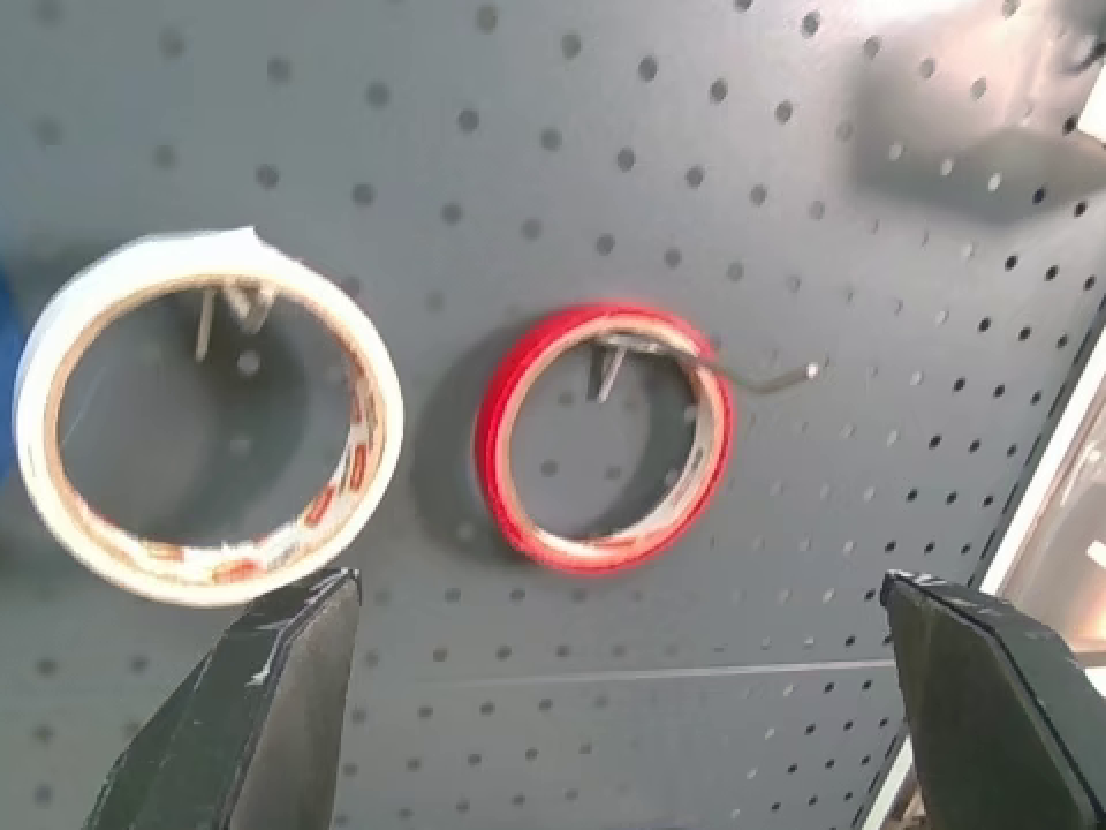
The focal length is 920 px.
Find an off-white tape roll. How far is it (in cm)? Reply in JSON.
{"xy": [150, 268], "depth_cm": 20.1}
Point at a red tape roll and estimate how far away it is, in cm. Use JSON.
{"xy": [611, 552], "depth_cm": 31.5}
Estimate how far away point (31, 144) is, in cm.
21.2
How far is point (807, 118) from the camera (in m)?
0.29
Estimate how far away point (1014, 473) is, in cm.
40.7
